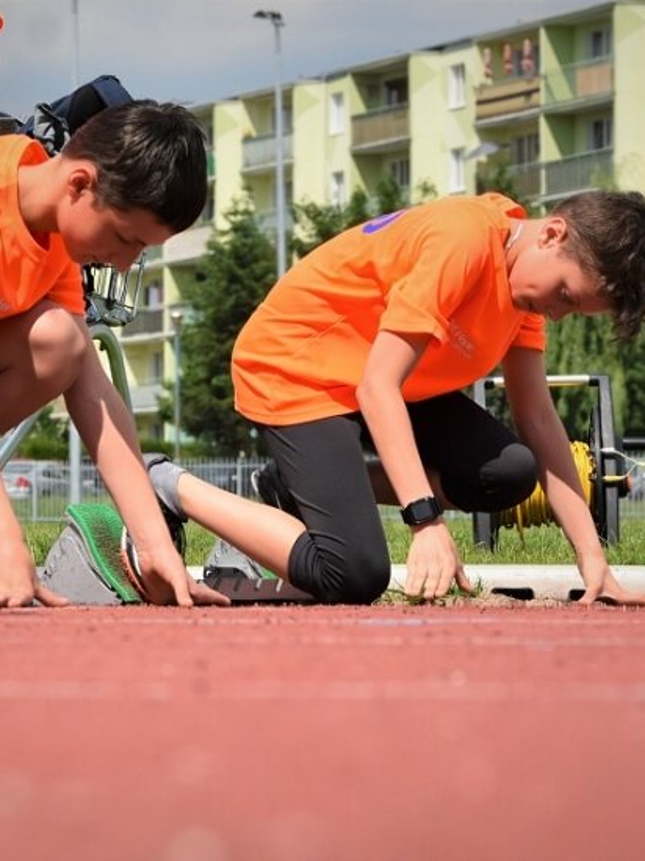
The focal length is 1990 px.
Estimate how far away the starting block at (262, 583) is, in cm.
669.1
